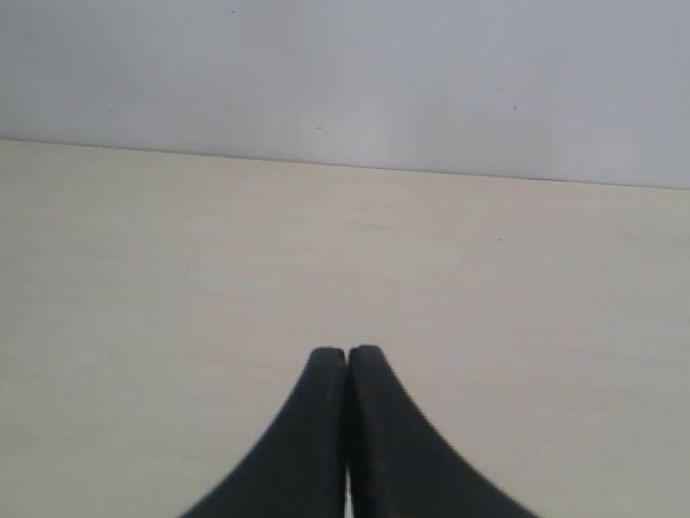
Question: What depth would a depth sensor at the camera report for the spot at pixel (154, 398)?
(1) 27.2 centimeters
(2) 56.5 centimeters
(3) 18.9 centimeters
(4) 39.2 centimeters
Answer: 4

Question: What distance separates the spot at pixel (235, 170) from the camera?
(1) 45.9 centimeters
(2) 68.8 centimeters
Answer: 2

Question: between the spot at pixel (394, 304) and the spot at pixel (485, 41) which is further from camera
(1) the spot at pixel (394, 304)
(2) the spot at pixel (485, 41)
Answer: 2

Question: What's the z-distance of the spot at pixel (118, 65) from the camera?
(1) 68.0 centimeters
(2) 109.4 centimeters
Answer: 1

Question: depth from camera for the spot at pixel (642, 31)
(1) 57.9 centimeters
(2) 27.1 centimeters
Answer: 1

